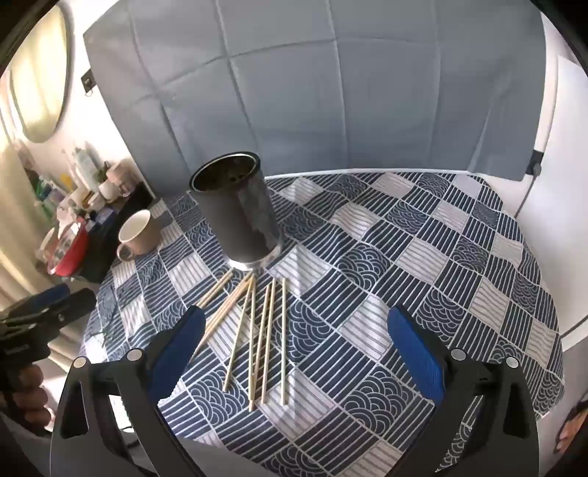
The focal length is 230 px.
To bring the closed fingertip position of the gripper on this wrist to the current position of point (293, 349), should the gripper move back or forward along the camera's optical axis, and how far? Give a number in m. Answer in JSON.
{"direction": "forward", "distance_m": 0.151}

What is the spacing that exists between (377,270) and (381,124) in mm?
311

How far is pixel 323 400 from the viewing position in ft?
0.75

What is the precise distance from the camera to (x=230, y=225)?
0.31 meters

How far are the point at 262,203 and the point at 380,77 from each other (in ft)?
1.12

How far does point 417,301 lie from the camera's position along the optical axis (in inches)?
11.44

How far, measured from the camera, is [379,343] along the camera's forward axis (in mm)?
263

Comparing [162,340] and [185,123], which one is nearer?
[162,340]

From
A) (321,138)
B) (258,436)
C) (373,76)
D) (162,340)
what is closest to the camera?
(162,340)

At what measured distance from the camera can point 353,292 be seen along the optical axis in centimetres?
32.1

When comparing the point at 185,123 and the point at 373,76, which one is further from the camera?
the point at 185,123

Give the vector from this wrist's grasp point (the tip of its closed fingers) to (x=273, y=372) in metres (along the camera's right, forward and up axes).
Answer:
(-0.027, 0.133, -0.133)

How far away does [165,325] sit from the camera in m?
0.33

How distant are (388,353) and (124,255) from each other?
0.58m

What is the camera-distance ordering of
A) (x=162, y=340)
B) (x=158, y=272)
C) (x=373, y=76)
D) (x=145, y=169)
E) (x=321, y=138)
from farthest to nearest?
(x=145, y=169), (x=321, y=138), (x=158, y=272), (x=373, y=76), (x=162, y=340)

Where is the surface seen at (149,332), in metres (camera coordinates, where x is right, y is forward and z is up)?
(-0.255, 0.319, -0.156)

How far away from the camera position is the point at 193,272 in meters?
0.40

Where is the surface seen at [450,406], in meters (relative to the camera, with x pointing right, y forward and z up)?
(0.046, 0.041, -0.048)

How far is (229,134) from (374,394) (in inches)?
21.86

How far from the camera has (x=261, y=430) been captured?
210 millimetres

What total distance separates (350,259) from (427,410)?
10.36 inches

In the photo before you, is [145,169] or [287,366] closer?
[287,366]

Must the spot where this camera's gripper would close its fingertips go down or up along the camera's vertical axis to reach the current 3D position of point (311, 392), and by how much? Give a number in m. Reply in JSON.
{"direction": "down", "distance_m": 0.150}

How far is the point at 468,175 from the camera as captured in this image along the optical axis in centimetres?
44.2

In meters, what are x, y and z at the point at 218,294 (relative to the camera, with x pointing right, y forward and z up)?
(-0.125, 0.358, -0.084)

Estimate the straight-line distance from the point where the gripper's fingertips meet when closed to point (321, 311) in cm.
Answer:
19.5

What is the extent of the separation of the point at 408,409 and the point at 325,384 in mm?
116
